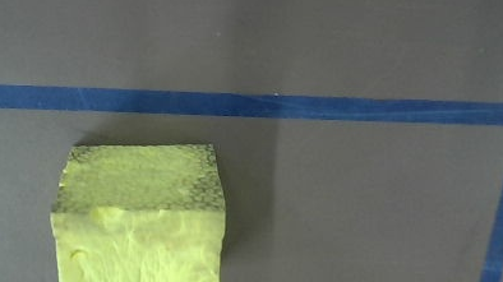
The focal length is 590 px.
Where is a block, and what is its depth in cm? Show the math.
Location: (138, 212)
Edges: (56, 255), (219, 250)
Size in pixels = sqrt((219 - 56)**2 + (255 - 250)**2) = 163 px
True size ~ 5.5 cm
Distance = focal length * true size / size in pixels = 590 * 5.5 / 163 = 19.9 cm
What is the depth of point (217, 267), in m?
0.202
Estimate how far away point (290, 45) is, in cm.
23.8
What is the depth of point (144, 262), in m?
0.201
